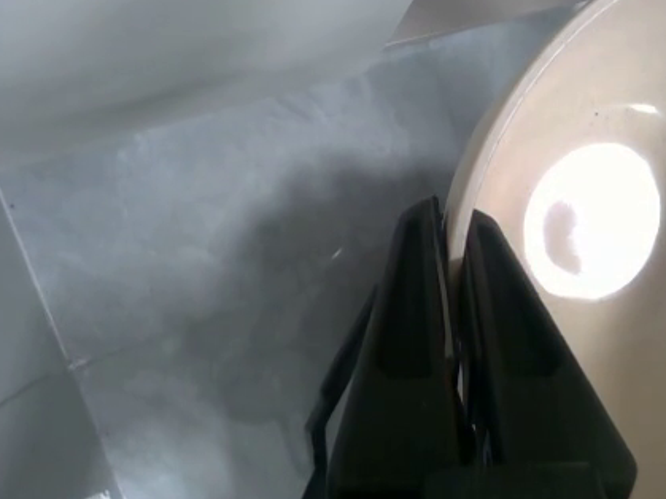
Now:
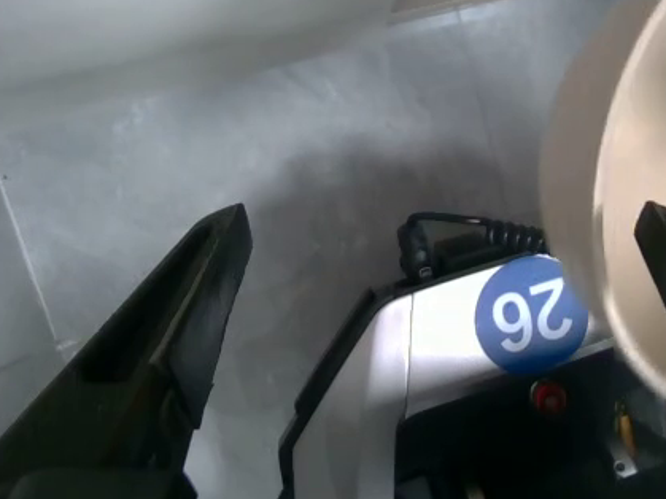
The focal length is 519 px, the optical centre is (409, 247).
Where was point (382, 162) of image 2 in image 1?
[368, 177]
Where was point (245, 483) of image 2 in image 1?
[254, 487]
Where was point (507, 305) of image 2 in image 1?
hidden
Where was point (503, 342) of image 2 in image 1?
hidden
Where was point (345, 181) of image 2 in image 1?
[336, 195]
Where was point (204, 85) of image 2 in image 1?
[204, 112]
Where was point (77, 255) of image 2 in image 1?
[86, 277]
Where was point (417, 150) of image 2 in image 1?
[398, 164]
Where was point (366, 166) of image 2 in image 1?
[354, 180]
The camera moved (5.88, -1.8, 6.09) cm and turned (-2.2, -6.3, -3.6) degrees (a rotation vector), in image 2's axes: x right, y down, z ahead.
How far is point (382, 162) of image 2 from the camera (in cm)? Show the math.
Match in image 1: (368, 177)
Lens distortion: small
Corrected for the turn = (368, 177) rotated by (2.2, 6.3, 3.6) degrees = (430, 156)
Shift in x = 430 - 382 = 48 px
Pixels from centre = 430 - 409 = 21 px
Depth = (focal length * move right - pixels from centre * move ahead) / shift = (519 * 5.88 - 21 * 6.09) / 48 = (3051.72 - 127.89) / 48 = 2923.83 / 48 = 60.9 cm
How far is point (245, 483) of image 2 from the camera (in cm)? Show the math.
Match in image 1: (254, 487)
Lens distortion: small
Corrected for the turn = (254, 487) rotated by (2.2, 6.3, 3.6) degrees = (303, 449)
Shift in x = 303 - 245 = 58 px
Pixels from centre = 303 - 409 = -106 px
Depth = (focal length * move right - pixels from centre * move ahead) / shift = (519 * 5.88 - (-106) * 6.09) / 58 = (3051.72 - (-645.54)) / 58 = 3697.26 / 58 = 63.7 cm
